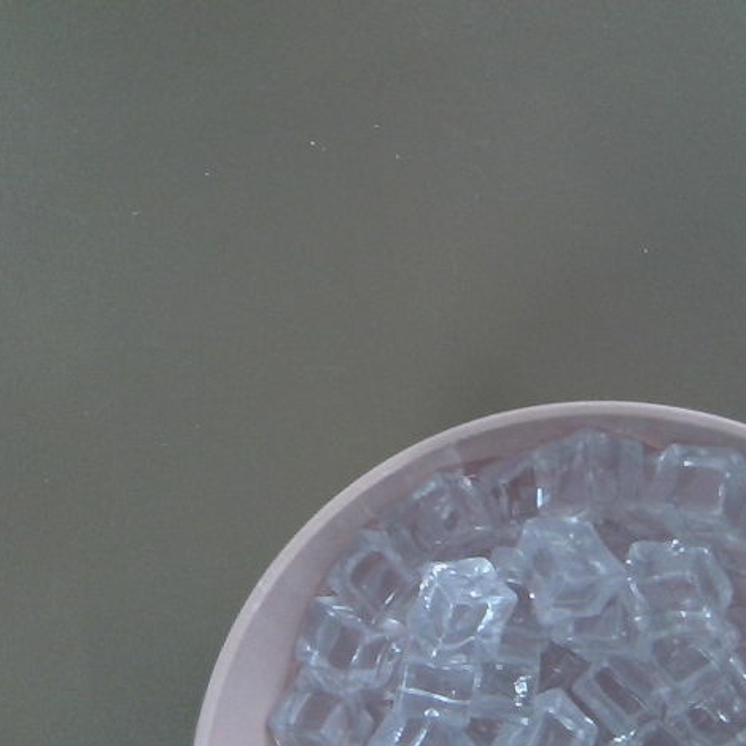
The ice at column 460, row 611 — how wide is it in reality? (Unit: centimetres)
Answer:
2.7 centimetres, roughly.
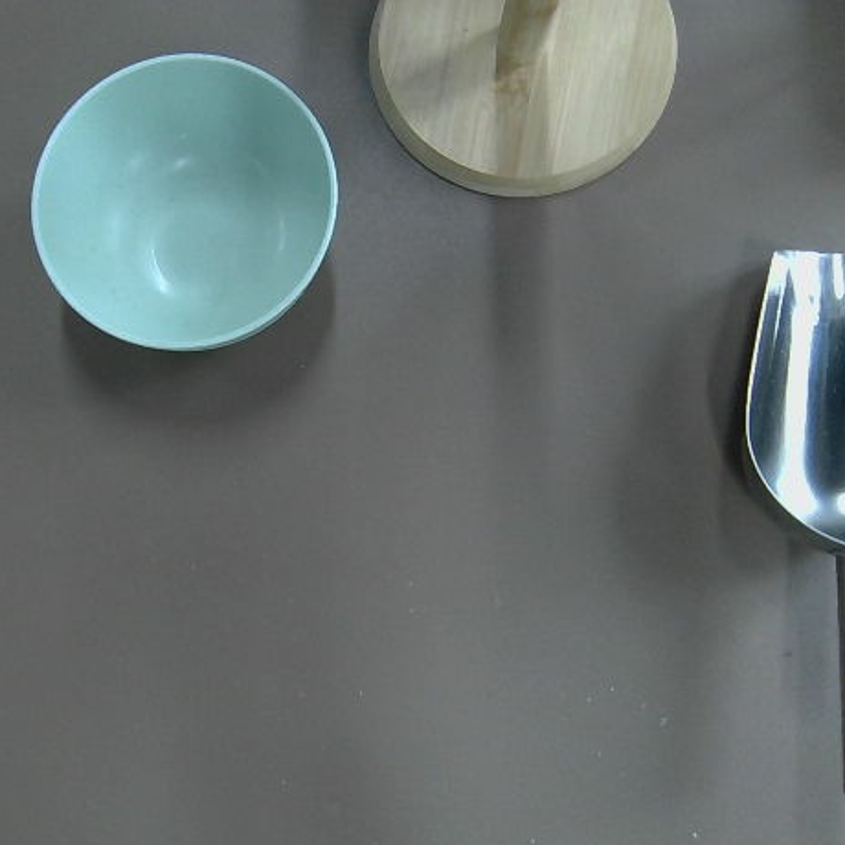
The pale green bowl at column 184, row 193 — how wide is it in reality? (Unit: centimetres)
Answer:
13.3 centimetres, roughly.
